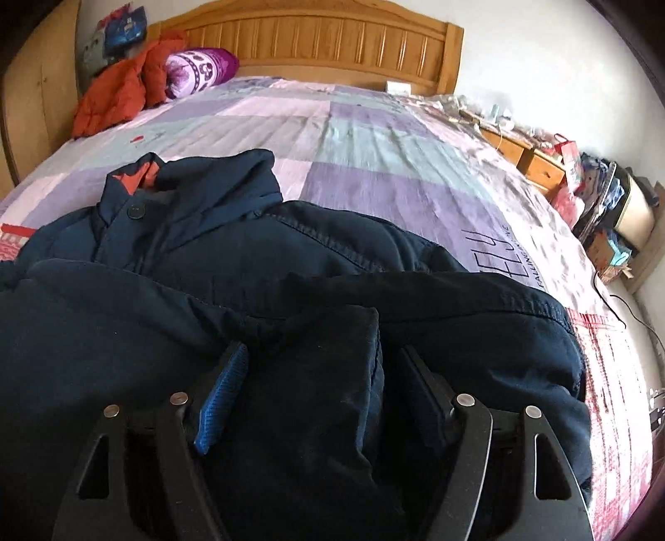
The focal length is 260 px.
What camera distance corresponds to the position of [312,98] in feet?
2.46

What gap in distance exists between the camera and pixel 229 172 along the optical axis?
7.78 inches

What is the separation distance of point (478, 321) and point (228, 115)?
72.0 cm

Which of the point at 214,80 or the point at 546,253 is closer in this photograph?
the point at 546,253

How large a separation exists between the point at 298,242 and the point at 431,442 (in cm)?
13.6

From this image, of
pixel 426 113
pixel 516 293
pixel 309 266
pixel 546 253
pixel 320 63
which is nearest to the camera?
pixel 516 293

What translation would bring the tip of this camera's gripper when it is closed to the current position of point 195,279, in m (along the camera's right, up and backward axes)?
(-0.081, 0.037, -0.013)

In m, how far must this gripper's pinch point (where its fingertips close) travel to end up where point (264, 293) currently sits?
0.05

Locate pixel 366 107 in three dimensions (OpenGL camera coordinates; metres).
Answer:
(0.136, 0.583, -0.725)

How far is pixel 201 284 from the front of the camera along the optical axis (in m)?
0.14

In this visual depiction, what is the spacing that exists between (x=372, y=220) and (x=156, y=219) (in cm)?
17.9

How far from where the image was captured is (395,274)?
12.7 cm

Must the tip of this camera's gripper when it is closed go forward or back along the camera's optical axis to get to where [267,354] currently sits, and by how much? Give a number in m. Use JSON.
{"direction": "back", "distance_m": 0.022}

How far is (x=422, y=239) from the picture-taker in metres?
0.19

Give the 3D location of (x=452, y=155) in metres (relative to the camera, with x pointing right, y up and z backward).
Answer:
(0.298, 0.295, -0.503)

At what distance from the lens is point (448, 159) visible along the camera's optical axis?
1.534 feet

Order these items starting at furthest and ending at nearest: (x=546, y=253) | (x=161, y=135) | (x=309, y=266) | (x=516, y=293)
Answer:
(x=161, y=135)
(x=546, y=253)
(x=309, y=266)
(x=516, y=293)

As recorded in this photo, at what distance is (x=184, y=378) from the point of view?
9.9 centimetres

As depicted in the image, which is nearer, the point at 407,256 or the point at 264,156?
the point at 407,256

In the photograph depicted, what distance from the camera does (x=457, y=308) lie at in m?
0.11

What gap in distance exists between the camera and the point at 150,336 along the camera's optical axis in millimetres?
102

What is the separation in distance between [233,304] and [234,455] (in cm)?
8.5

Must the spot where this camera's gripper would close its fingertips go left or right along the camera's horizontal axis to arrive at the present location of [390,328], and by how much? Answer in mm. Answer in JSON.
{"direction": "right", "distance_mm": 28}

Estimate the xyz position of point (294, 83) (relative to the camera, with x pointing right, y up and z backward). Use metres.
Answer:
(-0.161, 0.990, -1.015)

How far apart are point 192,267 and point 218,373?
0.09 m

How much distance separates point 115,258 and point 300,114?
1.972ft

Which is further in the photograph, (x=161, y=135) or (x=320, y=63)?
(x=320, y=63)
